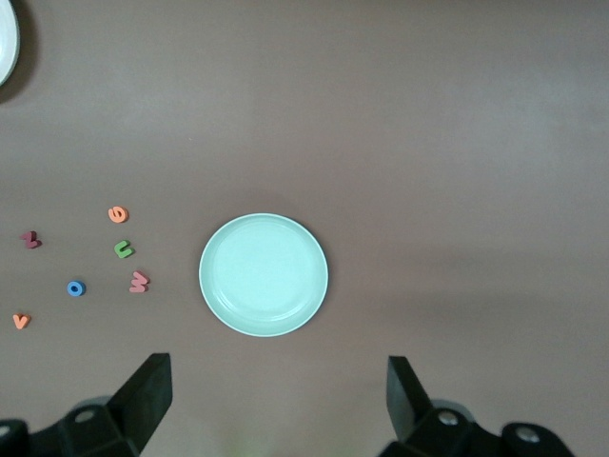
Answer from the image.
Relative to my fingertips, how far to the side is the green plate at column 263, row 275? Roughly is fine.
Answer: Just about 2 in left.
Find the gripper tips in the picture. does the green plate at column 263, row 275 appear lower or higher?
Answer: The green plate at column 263, row 275 is higher in the picture.
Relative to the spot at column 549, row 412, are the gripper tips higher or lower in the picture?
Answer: The gripper tips are higher in the picture.
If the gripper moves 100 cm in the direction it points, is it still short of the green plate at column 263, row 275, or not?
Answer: No.
